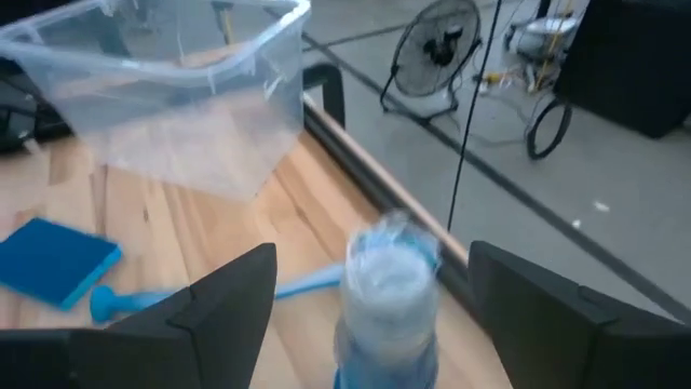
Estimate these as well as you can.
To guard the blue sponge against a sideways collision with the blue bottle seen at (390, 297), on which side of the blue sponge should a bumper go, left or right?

right

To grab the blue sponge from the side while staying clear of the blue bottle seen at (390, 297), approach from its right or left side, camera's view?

left

